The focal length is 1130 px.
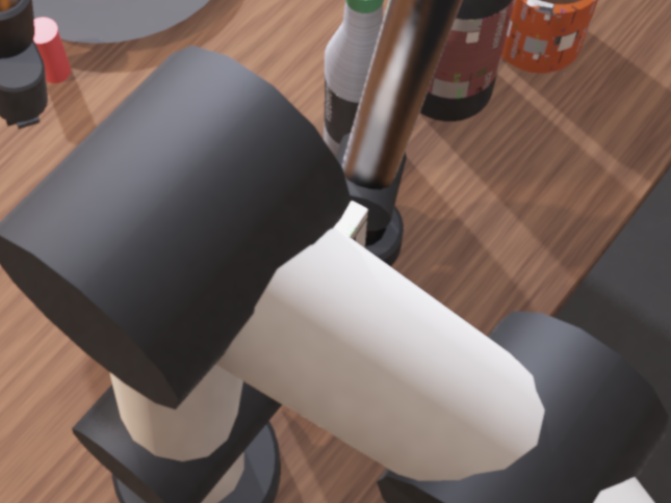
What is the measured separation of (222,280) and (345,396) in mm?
89

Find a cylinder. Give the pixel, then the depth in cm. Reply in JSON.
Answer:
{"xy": [51, 50], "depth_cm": 103.8}

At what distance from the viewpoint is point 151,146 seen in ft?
1.395

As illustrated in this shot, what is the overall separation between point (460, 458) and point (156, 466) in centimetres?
28.0

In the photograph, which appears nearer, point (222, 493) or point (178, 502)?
point (178, 502)

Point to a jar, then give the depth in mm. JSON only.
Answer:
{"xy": [555, 0], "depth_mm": 995}

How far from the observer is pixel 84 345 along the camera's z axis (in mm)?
480

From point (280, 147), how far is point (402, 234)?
1.812 feet

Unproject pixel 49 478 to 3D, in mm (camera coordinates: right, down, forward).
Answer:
(-231, 184, 916)

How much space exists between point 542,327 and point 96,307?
0.802ft

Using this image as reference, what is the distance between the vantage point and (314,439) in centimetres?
93.3

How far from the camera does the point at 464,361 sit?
1.658ft

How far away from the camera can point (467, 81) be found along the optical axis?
101.1 centimetres

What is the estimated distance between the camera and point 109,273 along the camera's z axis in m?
0.404

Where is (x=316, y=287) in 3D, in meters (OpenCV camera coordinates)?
(-0.008, 0.015, 0.459)

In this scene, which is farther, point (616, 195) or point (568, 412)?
point (616, 195)

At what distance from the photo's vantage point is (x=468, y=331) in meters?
0.521

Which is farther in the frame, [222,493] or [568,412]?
[222,493]

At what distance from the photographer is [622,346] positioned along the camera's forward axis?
1.942 m
